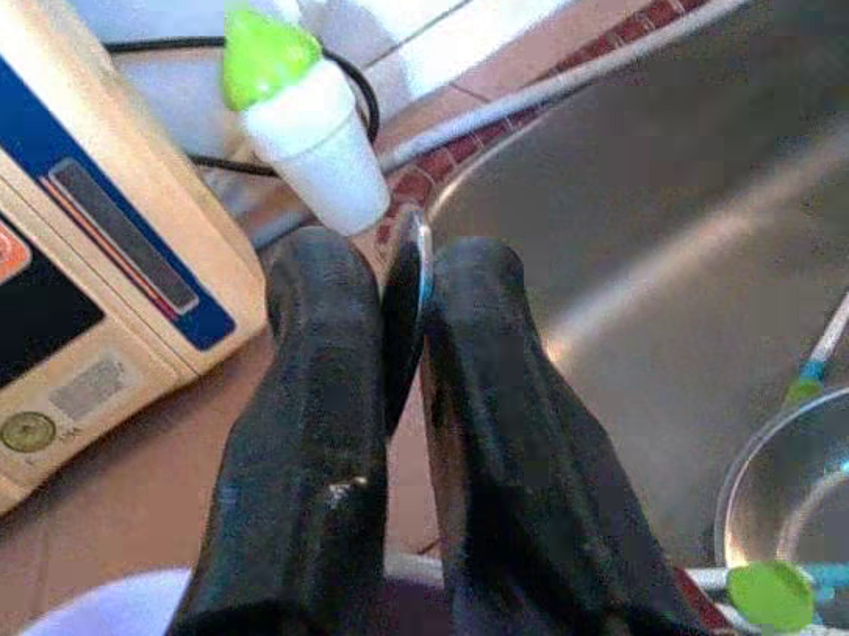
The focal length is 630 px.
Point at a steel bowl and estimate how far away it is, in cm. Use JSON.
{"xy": [784, 496], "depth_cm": 25.7}
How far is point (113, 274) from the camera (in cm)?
22.1
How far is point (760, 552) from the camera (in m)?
0.24
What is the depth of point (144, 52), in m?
0.34
